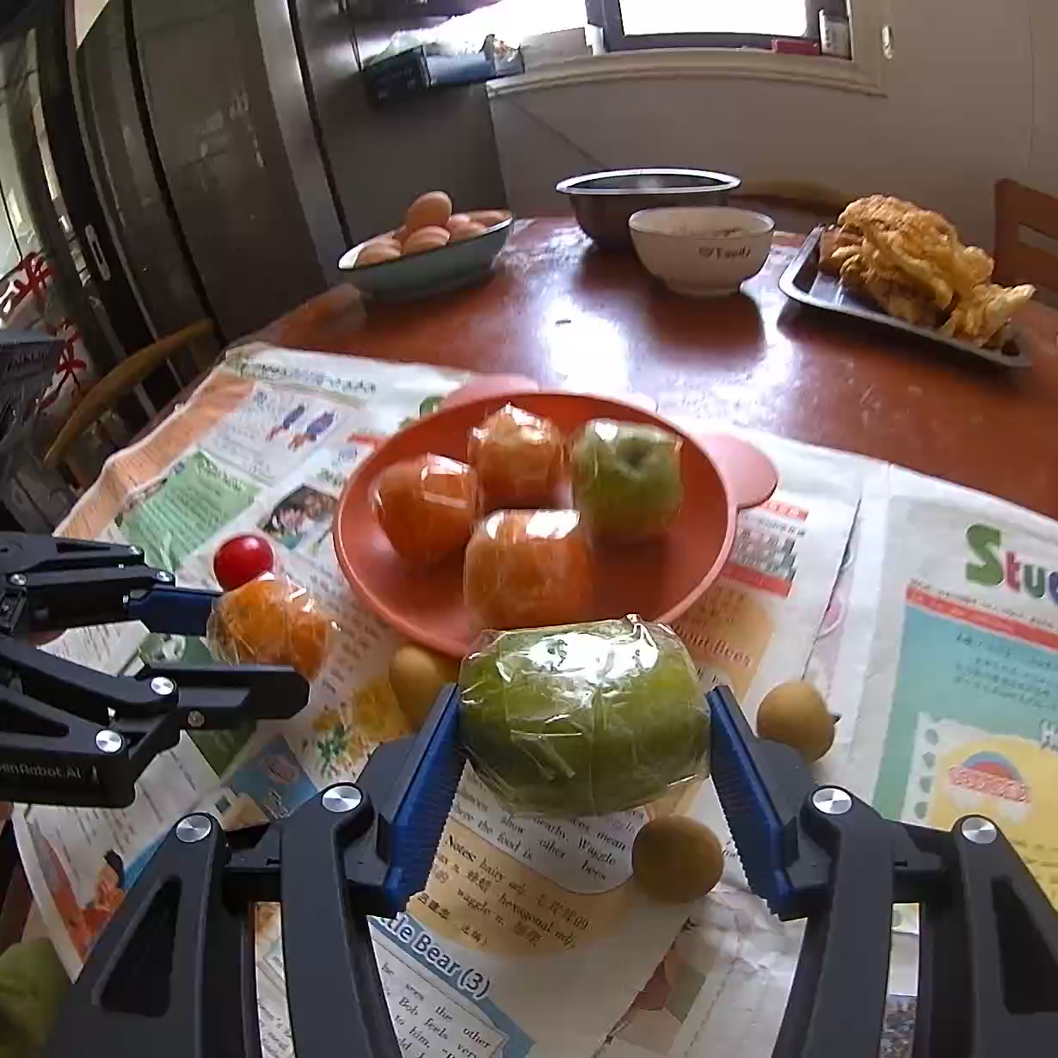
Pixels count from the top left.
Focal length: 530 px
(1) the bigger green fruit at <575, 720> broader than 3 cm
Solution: Yes.
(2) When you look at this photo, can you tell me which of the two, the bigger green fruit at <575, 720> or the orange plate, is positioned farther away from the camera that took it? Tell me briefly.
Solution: It would be the orange plate.
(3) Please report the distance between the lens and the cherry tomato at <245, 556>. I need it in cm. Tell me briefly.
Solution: About 19.6 cm from the camera.
